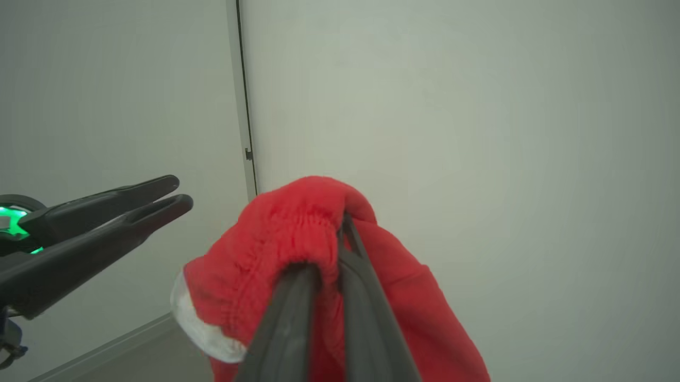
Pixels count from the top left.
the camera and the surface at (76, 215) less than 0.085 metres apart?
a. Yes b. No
b

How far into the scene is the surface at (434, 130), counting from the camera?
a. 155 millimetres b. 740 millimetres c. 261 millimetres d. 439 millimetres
d

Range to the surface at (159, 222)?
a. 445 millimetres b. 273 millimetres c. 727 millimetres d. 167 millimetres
d

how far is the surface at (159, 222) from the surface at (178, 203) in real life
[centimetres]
2.3 centimetres

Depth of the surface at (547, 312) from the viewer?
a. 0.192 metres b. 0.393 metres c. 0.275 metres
b

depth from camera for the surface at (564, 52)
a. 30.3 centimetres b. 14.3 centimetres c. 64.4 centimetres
a

